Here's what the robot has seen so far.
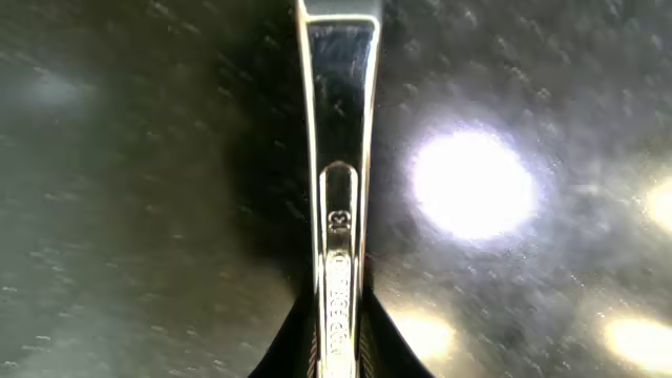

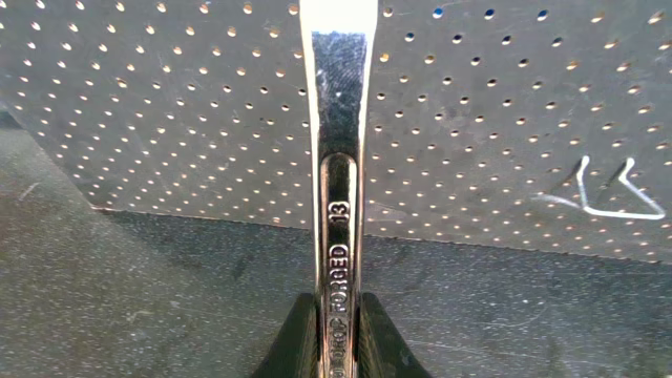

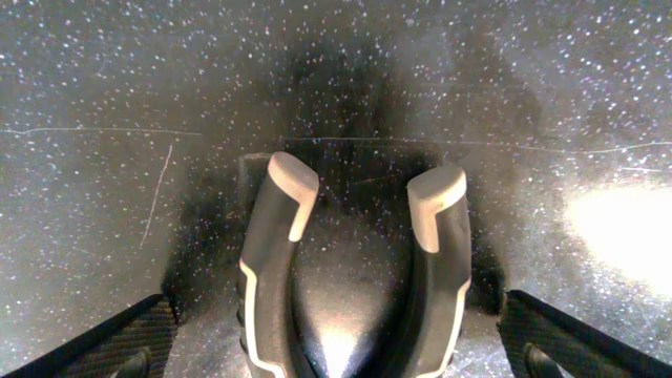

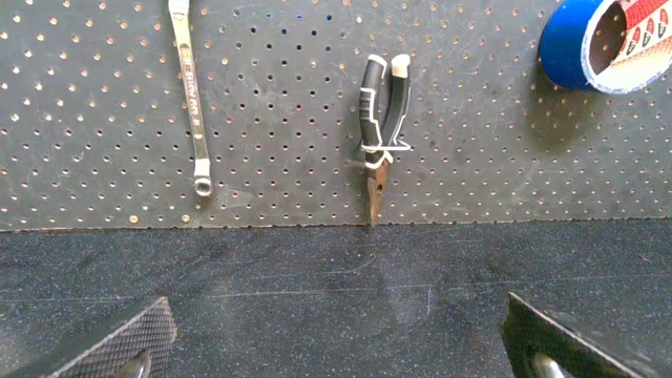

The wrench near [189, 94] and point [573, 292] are 0.390 m apart.
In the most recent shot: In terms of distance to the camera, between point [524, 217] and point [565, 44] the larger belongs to point [524, 217].
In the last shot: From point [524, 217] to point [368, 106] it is 0.248 m.
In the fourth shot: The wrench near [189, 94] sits 0.296 m from the camera.
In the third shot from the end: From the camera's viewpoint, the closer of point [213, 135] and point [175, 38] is point [175, 38].
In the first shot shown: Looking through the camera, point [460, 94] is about 0.073 m away.
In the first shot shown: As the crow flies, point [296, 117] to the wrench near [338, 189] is 0.019 m.
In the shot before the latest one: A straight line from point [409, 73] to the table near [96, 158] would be 0.079 m long.
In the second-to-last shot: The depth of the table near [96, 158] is 0.084 m.
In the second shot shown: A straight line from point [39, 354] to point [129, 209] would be 0.143 m long.
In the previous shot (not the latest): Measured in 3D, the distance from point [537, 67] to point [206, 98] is 0.079 m.
